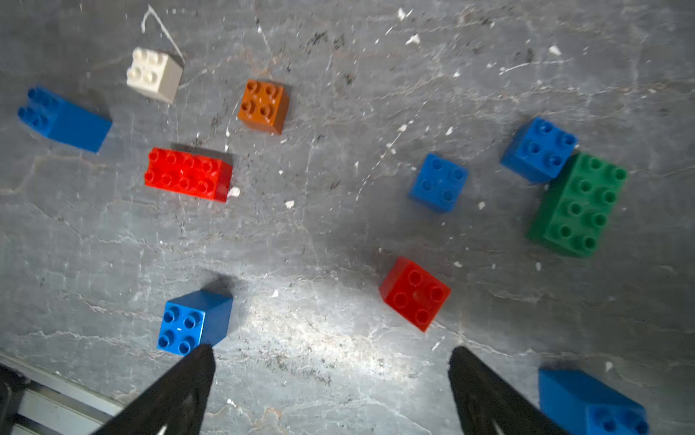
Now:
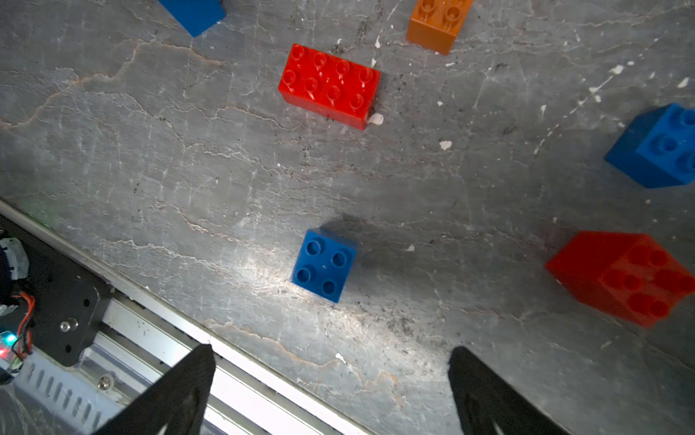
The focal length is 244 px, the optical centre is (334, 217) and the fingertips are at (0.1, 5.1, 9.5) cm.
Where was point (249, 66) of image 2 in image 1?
[129, 164]
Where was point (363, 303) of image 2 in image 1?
[243, 350]
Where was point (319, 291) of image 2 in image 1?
[178, 352]
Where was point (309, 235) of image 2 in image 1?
[167, 305]
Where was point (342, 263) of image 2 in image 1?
[192, 325]
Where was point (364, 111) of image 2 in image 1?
[212, 192]
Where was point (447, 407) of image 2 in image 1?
[324, 428]
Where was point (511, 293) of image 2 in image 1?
[358, 317]
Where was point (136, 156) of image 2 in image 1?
[40, 255]
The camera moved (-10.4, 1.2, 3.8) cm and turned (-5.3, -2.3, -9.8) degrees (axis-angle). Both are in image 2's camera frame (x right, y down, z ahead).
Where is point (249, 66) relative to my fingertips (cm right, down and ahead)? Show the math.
In image 1: (129, 164)
Lens distortion: small
Without the rotation = (129, 164) rotated by (5.3, 2.3, 9.8) degrees = (153, 108)
Shift in x = 153 - 249 = -96 px
Pixels from centre = 153 - 334 = -181 px
Depth = (focal length × move right - pixels from centre × move ahead) / shift = (244 × (-10.4) - (-181) × 3.8) / (-96) = (-2537.6 - (-687.8)) / (-96) = -1849.8 / (-96) = 19.3 cm
Right of the camera ≈ -6.7 cm
Down from the camera ≈ -11.2 cm
Offset = (right, down, depth) - fingertips = (-6.7, -11.2, 19.3) - (0.1, 5.1, 9.5) = (-6.8, -16.3, 9.8) cm
If I closed now, would that point be between the fingertips? no
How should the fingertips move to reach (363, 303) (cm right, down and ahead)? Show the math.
In image 1: (243, 350)
Lens distortion: small
Without the rotation = (243, 350) rotated by (5.3, 2.3, 9.8) degrees = (239, 305)
Shift in x = 239 - 363 = -124 px
Pixels from centre = 239 - 334 = -95 px
Depth = (focal length × move right - pixels from centre × move ahead) / shift = (244 × (-10.4) - (-95) × 3.8) / (-124) = (-2537.6 - (-361)) / (-124) = -2176.6 / (-124) = 17.6 cm
Right of the camera ≈ 2.1 cm
Down from the camera ≈ 5.8 cm
Offset = (right, down, depth) - fingertips = (2.1, 5.8, 17.6) - (0.1, 5.1, 9.5) = (2.0, 0.7, 8.1) cm
If I closed now, would that point be between the fingertips? no
